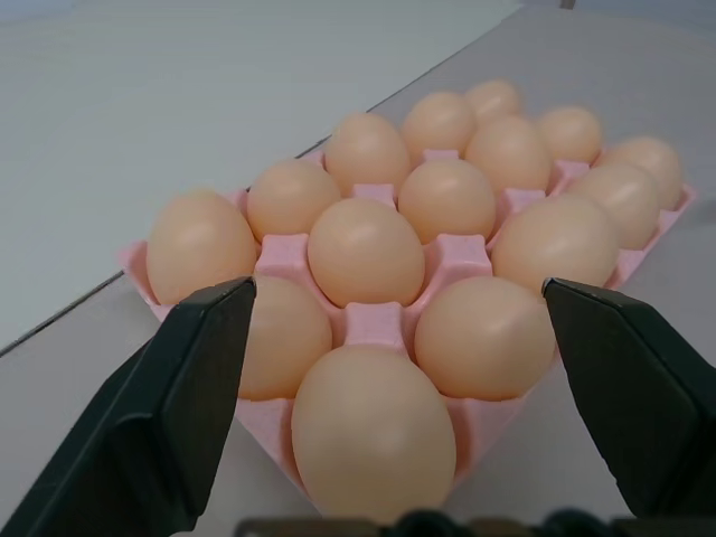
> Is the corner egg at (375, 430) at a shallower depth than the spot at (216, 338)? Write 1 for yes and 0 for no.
0
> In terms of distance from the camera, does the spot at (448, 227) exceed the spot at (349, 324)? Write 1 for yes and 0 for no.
1
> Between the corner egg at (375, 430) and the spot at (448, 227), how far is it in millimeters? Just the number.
89
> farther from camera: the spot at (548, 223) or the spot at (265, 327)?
spot at (548, 223)
